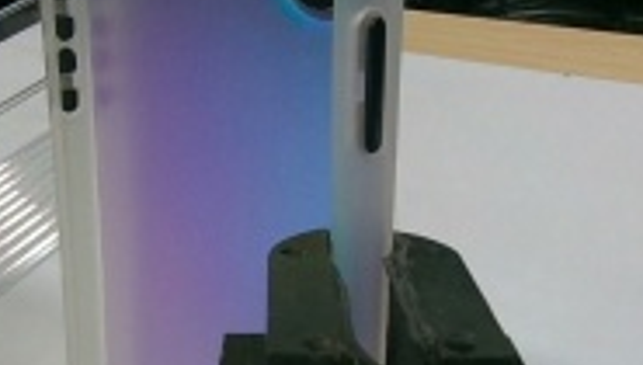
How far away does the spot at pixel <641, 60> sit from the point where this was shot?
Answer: The depth is 45.0 cm.
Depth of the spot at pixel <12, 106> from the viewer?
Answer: Depth: 44.5 cm.
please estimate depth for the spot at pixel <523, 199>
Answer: It's roughly 32.4 cm from the lens.
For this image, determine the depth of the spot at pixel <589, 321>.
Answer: Roughly 26.2 cm.
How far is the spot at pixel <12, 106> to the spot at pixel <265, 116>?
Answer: Best guess: 37.9 cm.
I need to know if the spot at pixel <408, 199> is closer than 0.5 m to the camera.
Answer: Yes
